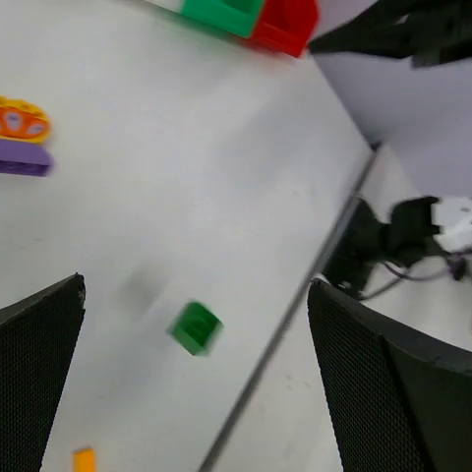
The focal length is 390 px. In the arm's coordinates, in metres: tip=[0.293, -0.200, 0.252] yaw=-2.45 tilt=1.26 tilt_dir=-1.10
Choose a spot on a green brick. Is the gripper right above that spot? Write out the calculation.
Green brick: pixel (196, 328)
Spot straight below the gripper: (55, 326)
Offset right in the image ≈ 0.089 m
Offset up in the image ≈ -0.004 m
Image right, in the arm's axes = (cos(yaw), sin(yaw)) = (cos(-2.45), sin(-2.45)) = (-0.770, -0.638)
Image up, in the arm's axes = (-sin(yaw), cos(yaw)) = (0.638, -0.770)
Move = offset right × image right + offset up × image up = 0.089 × (-0.770, -0.638) + (-0.004) × (0.638, -0.770) = (-0.071, -0.054) m
Goal = tip + move = (0.293, -0.200) + (-0.071, -0.054) = (0.222, -0.254) m
Length of the move = √((-0.071)² + (-0.054)²) = 0.089 m
Lined up (within 0.02 m)? 0.089 ≥ 0.02, so no
